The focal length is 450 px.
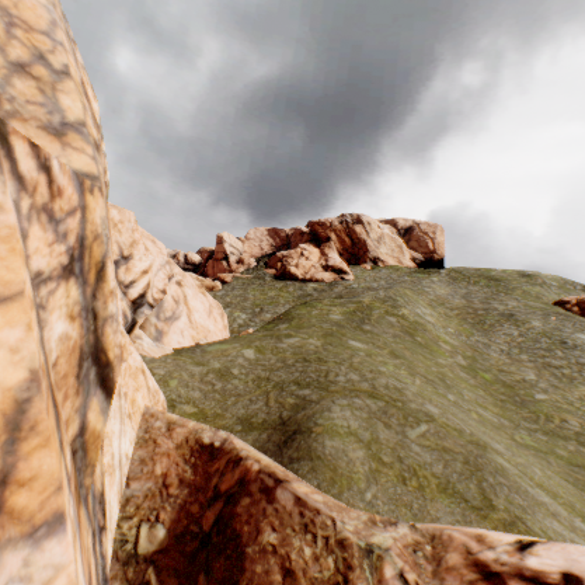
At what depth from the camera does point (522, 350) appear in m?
39.8

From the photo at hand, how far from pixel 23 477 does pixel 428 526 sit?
9.19 metres

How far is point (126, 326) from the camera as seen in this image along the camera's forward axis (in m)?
20.2

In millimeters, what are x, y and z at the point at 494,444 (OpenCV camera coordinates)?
(6988, 5175, 17107)

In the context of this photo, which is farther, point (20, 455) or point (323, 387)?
point (323, 387)

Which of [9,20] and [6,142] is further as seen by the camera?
[9,20]

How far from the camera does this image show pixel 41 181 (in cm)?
475

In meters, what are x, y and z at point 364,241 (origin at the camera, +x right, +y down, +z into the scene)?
(12.34, -9.30, 80.00)

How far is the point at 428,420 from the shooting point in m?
16.9

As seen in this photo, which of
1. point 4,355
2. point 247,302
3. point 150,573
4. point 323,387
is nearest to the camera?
point 4,355

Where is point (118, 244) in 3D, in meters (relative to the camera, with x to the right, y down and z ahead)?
(-8.41, -2.35, 20.86)

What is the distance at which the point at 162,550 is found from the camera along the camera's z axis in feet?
35.3

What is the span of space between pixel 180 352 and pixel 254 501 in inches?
557

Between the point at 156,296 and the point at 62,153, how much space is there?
18409mm

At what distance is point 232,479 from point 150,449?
348cm

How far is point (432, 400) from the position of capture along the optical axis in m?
19.4

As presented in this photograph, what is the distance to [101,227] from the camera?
6438 millimetres

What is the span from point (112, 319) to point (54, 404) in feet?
7.20

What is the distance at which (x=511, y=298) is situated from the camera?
215 feet

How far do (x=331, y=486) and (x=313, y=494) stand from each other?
2.22 m

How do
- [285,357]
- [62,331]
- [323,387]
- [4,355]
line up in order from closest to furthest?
1. [4,355]
2. [62,331]
3. [323,387]
4. [285,357]

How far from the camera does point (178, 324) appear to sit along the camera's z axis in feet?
89.5

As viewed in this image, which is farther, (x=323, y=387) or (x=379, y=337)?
(x=379, y=337)
